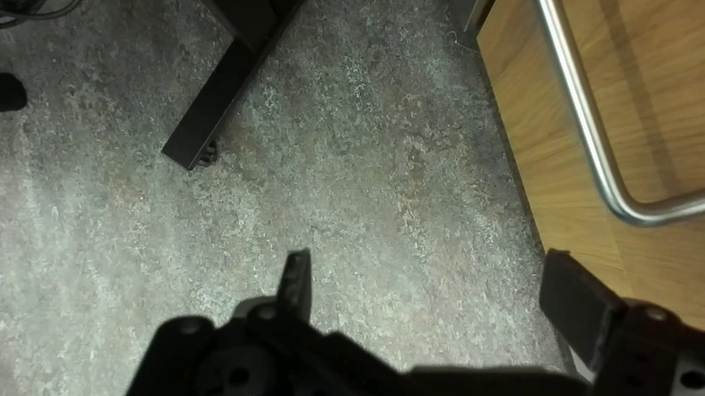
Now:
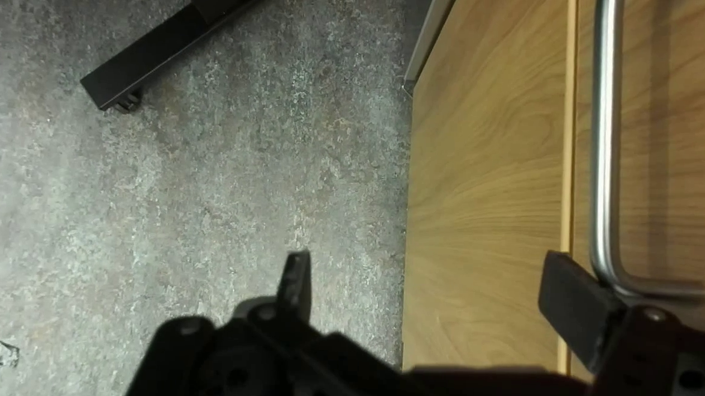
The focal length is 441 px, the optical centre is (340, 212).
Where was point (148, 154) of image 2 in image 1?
[241, 195]
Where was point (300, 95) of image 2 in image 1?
[360, 88]
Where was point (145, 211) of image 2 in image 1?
[258, 249]
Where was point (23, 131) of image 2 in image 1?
[124, 216]
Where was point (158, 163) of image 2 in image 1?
[254, 200]
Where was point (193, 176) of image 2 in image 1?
[289, 201]
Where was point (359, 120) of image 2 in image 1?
[425, 90]
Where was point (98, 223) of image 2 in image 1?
[220, 274]
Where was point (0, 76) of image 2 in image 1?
[85, 175]
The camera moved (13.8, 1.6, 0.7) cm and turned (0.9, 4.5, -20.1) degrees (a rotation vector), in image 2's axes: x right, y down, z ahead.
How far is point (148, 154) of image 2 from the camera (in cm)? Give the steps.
In image 1: (241, 195)
Lens distortion: small
With the camera's turn undone = (241, 195) rotated by (-0.9, -4.5, 20.1) degrees = (216, 162)
Shift in x = 216 − 148 = 68 px
Pixels from centre = 216 − 340 = -124 px
Depth = (focal length × move right − pixels from centre × move ahead) / shift = (441 × 13.8 − (-124) × 0.7) / 68 = (6085.8 − (-86.8)) / 68 = 6172.6 / 68 = 90.8 cm
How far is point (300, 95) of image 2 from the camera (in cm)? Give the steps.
In image 1: (360, 88)
Lens distortion: small
With the camera's turn undone = (360, 88) rotated by (-0.9, -4.5, 20.1) degrees = (366, 104)
Shift in x = 366 − 300 = 66 px
Pixels from centre = 366 − 340 = 26 px
Depth = (focal length × move right − pixels from centre × move ahead) / shift = (441 × 13.8 − 26 × 0.7) / 66 = (6085.8 − 18.2) / 66 = 6067.6 / 66 = 91.9 cm
